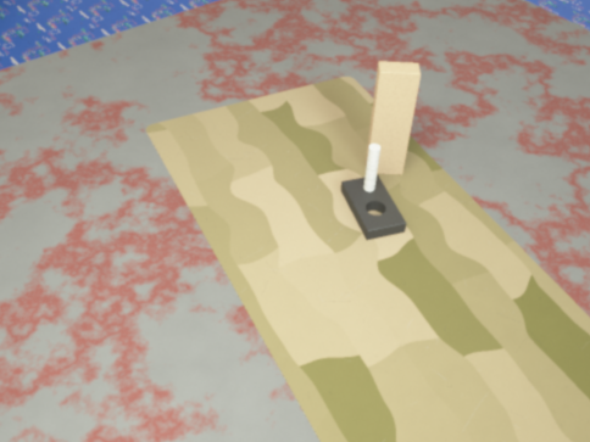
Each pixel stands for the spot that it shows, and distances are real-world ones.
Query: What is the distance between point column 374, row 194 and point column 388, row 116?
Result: About 85mm.
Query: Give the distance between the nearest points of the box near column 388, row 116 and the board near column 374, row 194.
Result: About 17mm.
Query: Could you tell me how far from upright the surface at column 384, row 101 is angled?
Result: About 0°.
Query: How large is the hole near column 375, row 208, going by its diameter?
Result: About 22mm.
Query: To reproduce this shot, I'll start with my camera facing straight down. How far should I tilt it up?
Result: About 45°.
